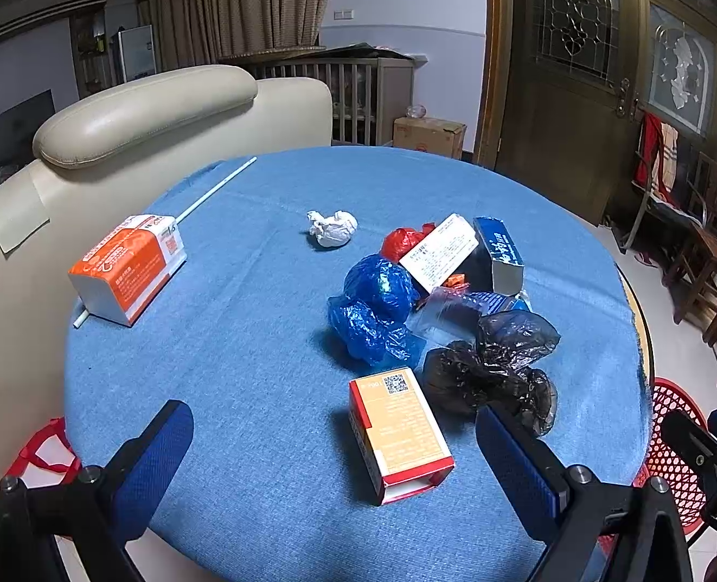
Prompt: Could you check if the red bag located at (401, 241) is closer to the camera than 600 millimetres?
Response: yes

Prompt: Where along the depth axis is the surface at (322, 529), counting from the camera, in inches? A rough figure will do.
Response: The surface at (322, 529) sits about 7 inches away.

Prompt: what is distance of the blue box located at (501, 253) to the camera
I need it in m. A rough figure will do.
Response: Roughly 0.35 metres from the viewpoint.

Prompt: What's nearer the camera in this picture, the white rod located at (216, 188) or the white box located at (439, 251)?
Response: Pretty sure it's the white box.

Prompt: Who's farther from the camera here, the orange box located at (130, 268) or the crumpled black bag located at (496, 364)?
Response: Looks like the orange box.

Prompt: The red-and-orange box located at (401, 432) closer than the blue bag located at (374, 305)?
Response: yes

